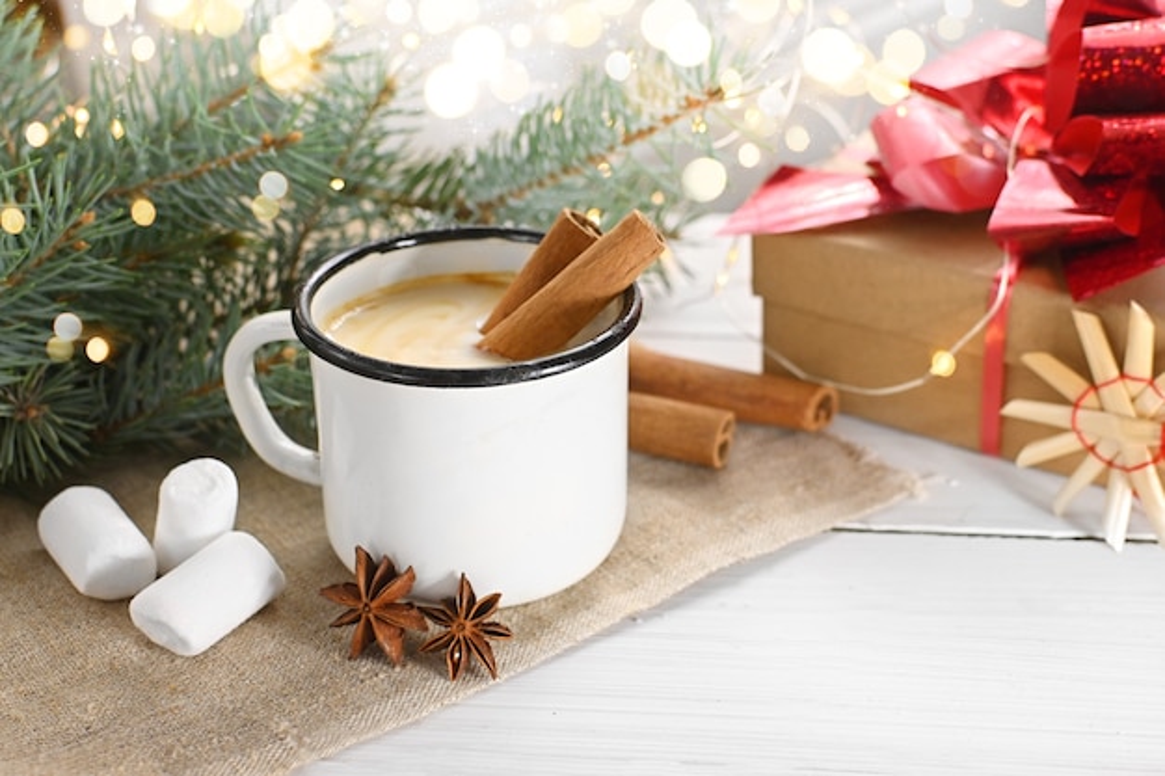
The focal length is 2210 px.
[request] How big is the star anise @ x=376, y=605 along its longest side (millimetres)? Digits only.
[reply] 28
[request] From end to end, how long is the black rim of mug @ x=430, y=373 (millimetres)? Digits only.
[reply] 75
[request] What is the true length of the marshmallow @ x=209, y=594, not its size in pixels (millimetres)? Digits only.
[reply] 34
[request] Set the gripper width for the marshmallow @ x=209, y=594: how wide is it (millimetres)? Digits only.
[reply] 19
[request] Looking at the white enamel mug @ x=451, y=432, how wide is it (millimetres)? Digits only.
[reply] 88
